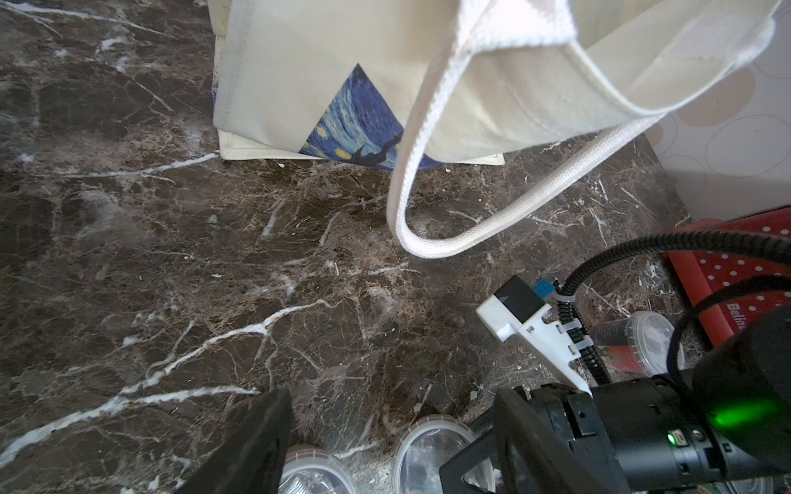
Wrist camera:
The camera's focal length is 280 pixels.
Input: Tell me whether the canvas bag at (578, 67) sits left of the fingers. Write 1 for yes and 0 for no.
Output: 0
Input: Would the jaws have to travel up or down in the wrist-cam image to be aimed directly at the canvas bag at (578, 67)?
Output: up
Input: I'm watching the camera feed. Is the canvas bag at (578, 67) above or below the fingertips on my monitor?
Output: above
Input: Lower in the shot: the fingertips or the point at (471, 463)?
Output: the point at (471, 463)
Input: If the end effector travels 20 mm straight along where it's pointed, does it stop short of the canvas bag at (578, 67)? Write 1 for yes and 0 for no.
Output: 1
